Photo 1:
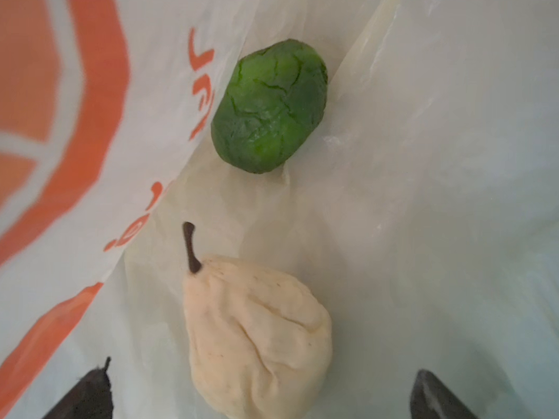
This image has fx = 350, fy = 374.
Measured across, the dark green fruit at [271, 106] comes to 2.3 inches.
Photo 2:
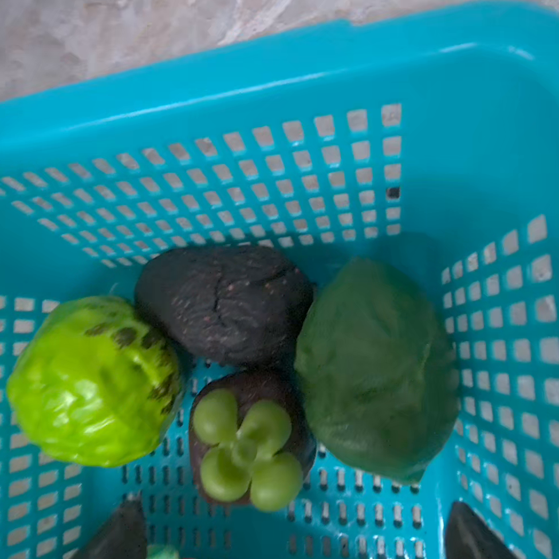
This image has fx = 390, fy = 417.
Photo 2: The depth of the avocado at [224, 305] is 6.8 inches.
